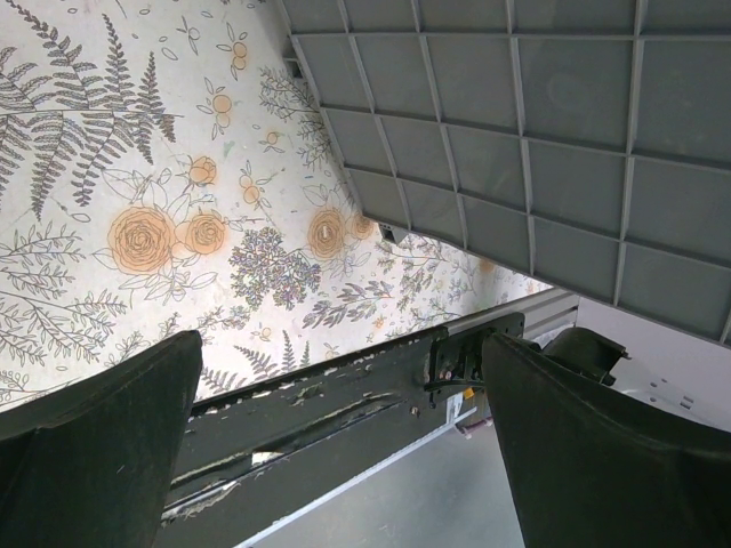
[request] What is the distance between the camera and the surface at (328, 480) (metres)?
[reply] about 0.438 metres
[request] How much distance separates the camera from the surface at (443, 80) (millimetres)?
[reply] about 270 millimetres
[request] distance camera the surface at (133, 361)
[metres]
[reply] about 0.114 metres
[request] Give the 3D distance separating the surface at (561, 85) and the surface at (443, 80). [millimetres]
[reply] about 65 millimetres
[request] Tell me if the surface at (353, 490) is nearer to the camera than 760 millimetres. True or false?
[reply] true
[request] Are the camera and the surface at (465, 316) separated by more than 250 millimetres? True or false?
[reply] true
